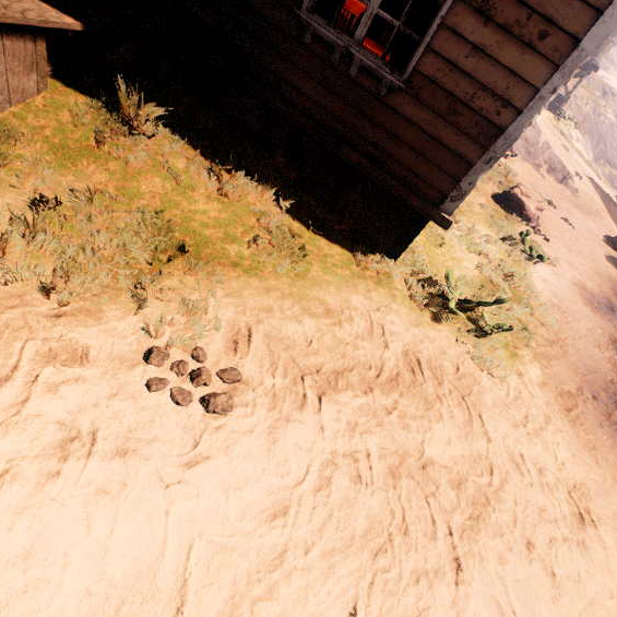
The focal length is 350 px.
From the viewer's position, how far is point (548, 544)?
314 cm

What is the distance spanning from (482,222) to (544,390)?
5021 mm

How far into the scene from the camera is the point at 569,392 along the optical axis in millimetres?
5056

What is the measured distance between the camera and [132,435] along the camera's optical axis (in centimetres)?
219

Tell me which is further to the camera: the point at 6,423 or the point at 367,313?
the point at 367,313

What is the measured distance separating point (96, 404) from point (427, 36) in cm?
444

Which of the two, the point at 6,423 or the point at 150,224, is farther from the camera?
the point at 150,224

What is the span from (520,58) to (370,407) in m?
3.65

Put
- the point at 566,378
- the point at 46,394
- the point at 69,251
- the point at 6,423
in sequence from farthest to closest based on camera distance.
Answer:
the point at 566,378 → the point at 69,251 → the point at 46,394 → the point at 6,423

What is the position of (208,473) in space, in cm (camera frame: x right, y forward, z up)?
(-64, 224, -106)

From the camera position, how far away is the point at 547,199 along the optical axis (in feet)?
49.1

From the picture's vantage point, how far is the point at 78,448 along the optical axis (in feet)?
6.68

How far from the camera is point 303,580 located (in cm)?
210

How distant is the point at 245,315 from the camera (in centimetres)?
326

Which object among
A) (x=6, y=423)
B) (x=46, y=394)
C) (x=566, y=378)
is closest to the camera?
(x=6, y=423)

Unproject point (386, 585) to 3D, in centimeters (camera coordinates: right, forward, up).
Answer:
(51, 230, -182)

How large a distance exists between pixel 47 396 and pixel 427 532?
282cm

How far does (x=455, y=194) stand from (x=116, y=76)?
4227mm

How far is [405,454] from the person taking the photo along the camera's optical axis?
3.05 meters

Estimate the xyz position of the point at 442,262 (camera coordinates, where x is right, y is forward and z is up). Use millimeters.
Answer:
(2290, 5968, 784)

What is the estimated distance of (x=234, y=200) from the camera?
13.2 ft

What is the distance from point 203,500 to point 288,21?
4.87m

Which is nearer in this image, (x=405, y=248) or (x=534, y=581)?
(x=534, y=581)
